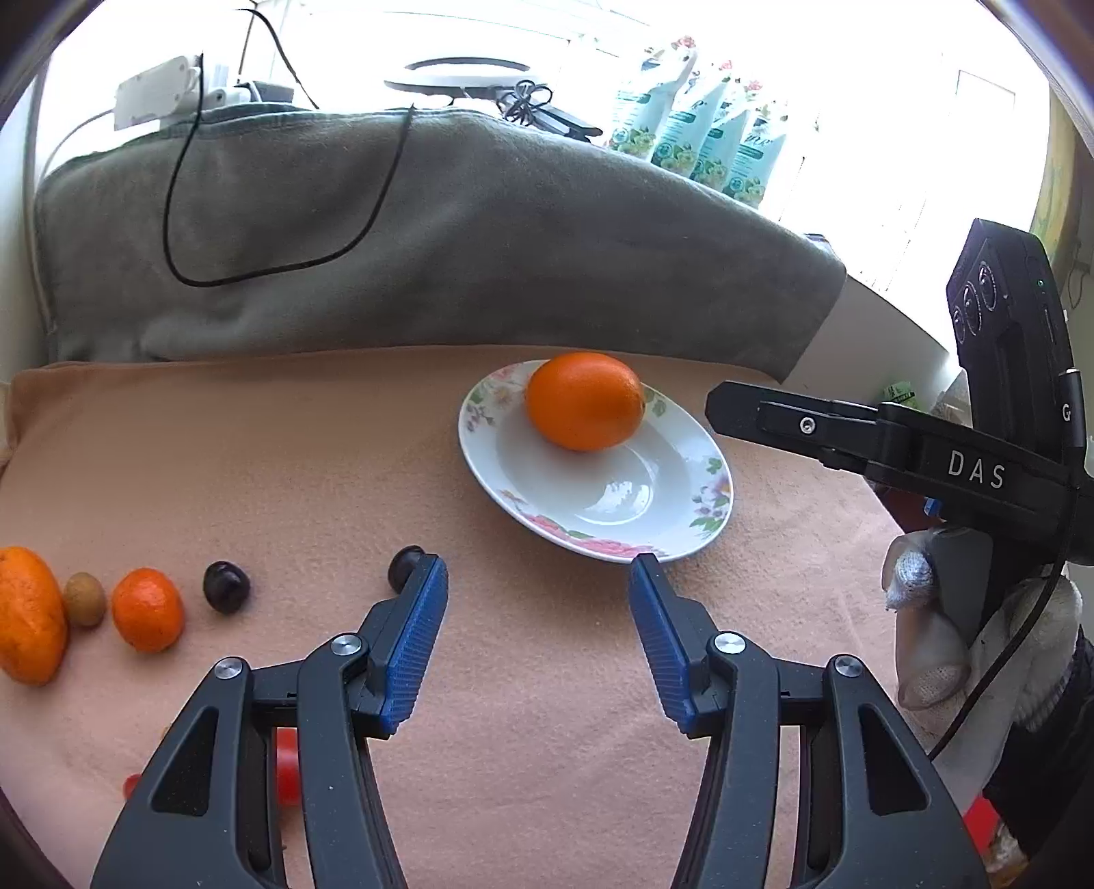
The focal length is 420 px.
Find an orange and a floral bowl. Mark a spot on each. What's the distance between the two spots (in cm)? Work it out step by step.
Orange: at (582, 399), depth ≈ 25.7 cm
Floral bowl: at (658, 492), depth ≈ 27.3 cm
Difference across the image ≈ 7.9 cm
Depth difference = 27.3 - 25.7 = 1.6 cm
Distance = √(difference across the image² + depth difference²) = √(7.9² + 1.6²) = 8.1 cm
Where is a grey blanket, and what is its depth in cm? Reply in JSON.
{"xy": [507, 232], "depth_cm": 25.9}
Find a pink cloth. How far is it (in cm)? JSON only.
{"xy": [537, 764], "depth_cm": 14.0}
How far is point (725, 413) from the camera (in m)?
0.132
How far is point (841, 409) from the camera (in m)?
0.099
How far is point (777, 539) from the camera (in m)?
0.272
